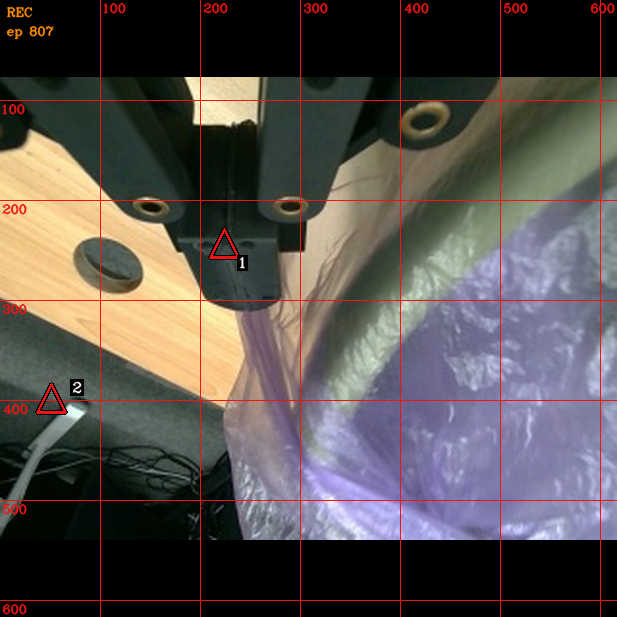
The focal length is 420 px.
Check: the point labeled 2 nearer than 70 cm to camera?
No

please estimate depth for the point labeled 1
~8.3 cm

